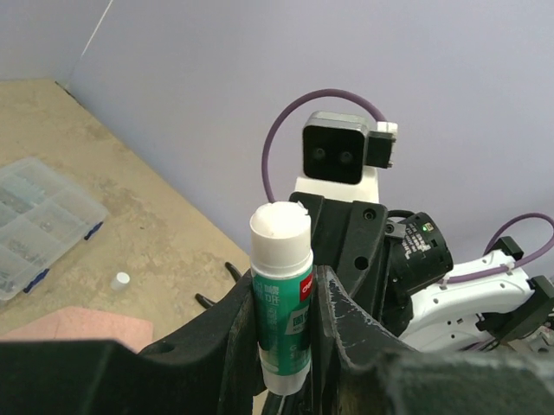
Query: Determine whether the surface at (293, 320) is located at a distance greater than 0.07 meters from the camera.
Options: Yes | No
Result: Yes
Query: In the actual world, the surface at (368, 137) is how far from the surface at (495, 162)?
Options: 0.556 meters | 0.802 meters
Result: 0.556 meters
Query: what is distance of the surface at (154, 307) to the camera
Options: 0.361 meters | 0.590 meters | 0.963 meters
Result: 0.590 meters
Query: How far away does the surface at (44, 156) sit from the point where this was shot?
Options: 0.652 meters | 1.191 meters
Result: 0.652 meters
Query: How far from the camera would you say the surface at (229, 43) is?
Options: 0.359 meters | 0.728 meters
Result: 0.728 meters
